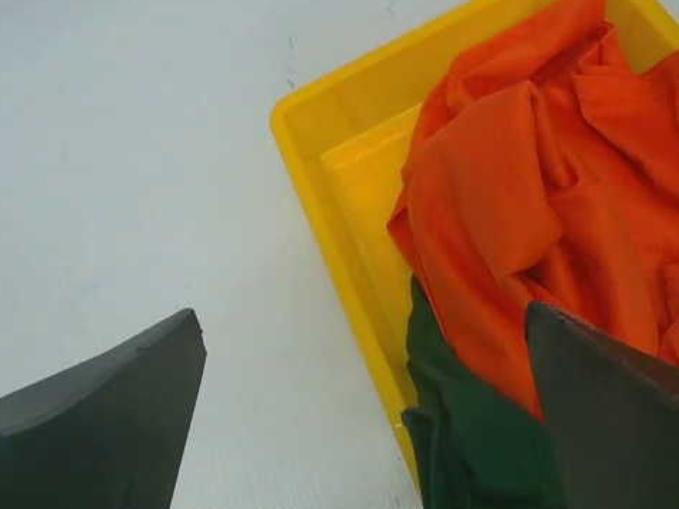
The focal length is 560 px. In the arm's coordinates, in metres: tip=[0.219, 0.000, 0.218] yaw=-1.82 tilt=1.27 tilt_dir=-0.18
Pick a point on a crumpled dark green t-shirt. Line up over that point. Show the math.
Crumpled dark green t-shirt: pixel (482, 472)
Going straight down, the gripper lands at: (441, 388)
Gap right in the picture: about 0.017 m
Gap up in the picture: about -0.040 m
Picture right, in the arm's axes = (cos(yaw), sin(yaw)) = (cos(-1.82), sin(-1.82)) = (-0.247, -0.969)
Picture up, in the arm's axes = (-sin(yaw), cos(yaw)) = (0.969, -0.247)
Move = gap right * picture right + gap up * picture up = 0.017 * (-0.247, -0.969) + (-0.040) * (0.969, -0.247) = (-0.043, -0.007) m
Goal = tip + move = (0.219, 0.000) + (-0.043, -0.007) = (0.176, -0.007) m
Distance to move = sqrt((-0.043)^2 + (-0.007)^2) = 0.044 m
Lined up before moving (within 0.02 m)? 0.044 >= 0.02, so no
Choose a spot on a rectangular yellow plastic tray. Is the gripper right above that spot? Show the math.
Rectangular yellow plastic tray: pixel (339, 116)
Going straight down, the gripper lands at: (441, 388)
Gap right in the picture: about -0.072 m
Gap up in the picture: about 0.209 m
Picture right, in the arm's axes = (cos(yaw), sin(yaw)) = (cos(-1.82), sin(-1.82)) = (-0.247, -0.969)
Picture up, in the arm's axes = (-sin(yaw), cos(yaw)) = (0.969, -0.247)
Move = gap right * picture right + gap up * picture up = -0.072 * (-0.247, -0.969) + 0.209 * (0.969, -0.247) = (0.220, 0.018) m
Goal = tip + move = (0.219, 0.000) + (0.220, 0.018) = (0.439, 0.018) m
Distance to move = sqrt(0.220^2 + 0.018^2) = 0.221 m
Lined up (within 0.02 m)? 0.221 >= 0.02, so no
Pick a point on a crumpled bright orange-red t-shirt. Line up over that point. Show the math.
Crumpled bright orange-red t-shirt: pixel (582, 172)
Going straight down, the gripper lands at: (441, 388)
Gap right in the picture: about 0.077 m
Gap up in the picture: about 0.090 m
Picture right, in the arm's axes = (cos(yaw), sin(yaw)) = (cos(-1.82), sin(-1.82)) = (-0.247, -0.969)
Picture up, in the arm's axes = (-sin(yaw), cos(yaw)) = (0.969, -0.247)
Move = gap right * picture right + gap up * picture up = 0.077 * (-0.247, -0.969) + 0.090 * (0.969, -0.247) = (0.068, -0.097) m
Goal = tip + move = (0.219, 0.000) + (0.068, -0.097) = (0.287, -0.097) m
Distance to move = sqrt(0.068^2 + (-0.097)^2) = 0.118 m
Lined up before moving (within 0.02 m)? 0.118 >= 0.02, so no
